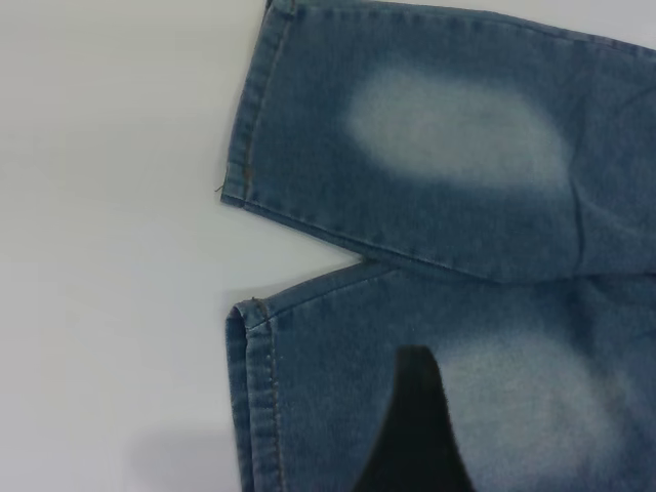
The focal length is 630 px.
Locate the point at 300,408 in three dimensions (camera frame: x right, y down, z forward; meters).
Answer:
(-0.022, 0.101, 0.409)

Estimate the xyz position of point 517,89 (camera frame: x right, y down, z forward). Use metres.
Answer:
(0.148, -0.134, 0.514)

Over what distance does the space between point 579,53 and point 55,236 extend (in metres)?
0.439

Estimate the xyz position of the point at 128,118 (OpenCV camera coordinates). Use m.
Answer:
(-0.150, -0.099, 0.459)

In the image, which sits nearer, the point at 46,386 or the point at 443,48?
the point at 46,386

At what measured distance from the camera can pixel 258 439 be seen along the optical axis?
15.76 inches

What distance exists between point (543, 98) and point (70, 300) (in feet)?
1.280

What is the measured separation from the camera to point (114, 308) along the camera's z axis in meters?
0.415

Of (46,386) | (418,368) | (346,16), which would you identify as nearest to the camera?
(418,368)

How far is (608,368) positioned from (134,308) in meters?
0.329

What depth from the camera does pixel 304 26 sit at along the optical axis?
0.506 m

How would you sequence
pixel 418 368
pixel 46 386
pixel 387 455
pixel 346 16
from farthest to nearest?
pixel 346 16
pixel 46 386
pixel 418 368
pixel 387 455

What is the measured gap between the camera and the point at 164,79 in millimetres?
473

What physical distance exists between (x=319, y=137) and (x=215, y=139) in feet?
0.252

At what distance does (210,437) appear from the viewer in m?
0.398

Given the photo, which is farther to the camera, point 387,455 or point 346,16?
point 346,16

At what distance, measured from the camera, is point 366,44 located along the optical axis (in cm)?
50.8

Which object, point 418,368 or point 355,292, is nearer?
point 418,368

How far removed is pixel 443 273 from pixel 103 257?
0.235 metres

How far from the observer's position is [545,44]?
534 millimetres

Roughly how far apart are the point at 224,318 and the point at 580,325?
252 millimetres

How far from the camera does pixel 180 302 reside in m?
0.422

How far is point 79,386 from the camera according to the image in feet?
1.301
